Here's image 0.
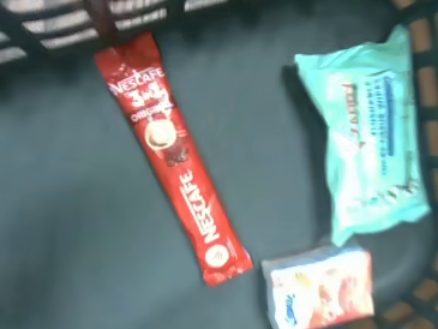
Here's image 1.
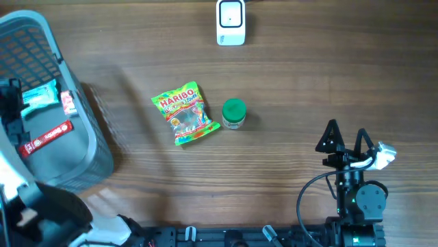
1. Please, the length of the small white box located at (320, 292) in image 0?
roughly 78 millimeters
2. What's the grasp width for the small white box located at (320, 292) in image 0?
roughly 55 millimeters
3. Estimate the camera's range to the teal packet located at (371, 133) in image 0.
roughly 264 millimeters
